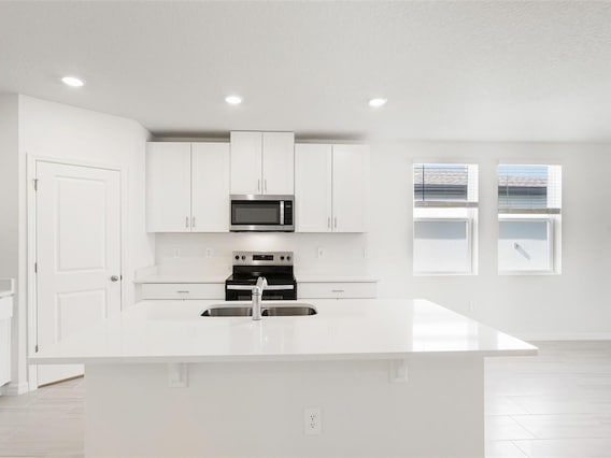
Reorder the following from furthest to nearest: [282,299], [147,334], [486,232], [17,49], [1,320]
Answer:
[486,232] > [282,299] > [1,320] > [17,49] > [147,334]

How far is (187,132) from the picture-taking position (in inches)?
163

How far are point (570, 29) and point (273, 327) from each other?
2214mm

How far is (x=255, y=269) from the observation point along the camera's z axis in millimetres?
4220

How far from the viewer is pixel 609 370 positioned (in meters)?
3.61

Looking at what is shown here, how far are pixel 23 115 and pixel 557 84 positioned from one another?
161 inches

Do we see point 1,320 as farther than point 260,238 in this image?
No

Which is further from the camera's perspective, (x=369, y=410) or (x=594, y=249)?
(x=594, y=249)

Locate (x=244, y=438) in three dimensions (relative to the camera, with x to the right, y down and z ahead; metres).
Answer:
(-0.29, 1.00, 1.82)

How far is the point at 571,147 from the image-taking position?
4.71m

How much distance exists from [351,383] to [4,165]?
3.08 meters

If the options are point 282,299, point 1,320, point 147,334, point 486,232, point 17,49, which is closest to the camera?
point 147,334

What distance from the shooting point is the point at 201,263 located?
4.34 meters

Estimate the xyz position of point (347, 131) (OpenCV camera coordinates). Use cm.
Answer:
(46, -104, 412)

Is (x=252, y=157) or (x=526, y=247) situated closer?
(x=252, y=157)

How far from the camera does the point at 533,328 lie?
4.64 m

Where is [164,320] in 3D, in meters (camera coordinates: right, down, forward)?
(-0.76, 0.49, 2.03)

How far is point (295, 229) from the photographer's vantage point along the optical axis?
4.08 metres

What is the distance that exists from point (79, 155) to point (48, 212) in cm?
56

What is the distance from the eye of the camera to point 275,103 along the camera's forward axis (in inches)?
127

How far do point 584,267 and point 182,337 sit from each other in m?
4.97

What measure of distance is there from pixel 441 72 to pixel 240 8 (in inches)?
56.7

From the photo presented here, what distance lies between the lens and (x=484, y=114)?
3.53 m
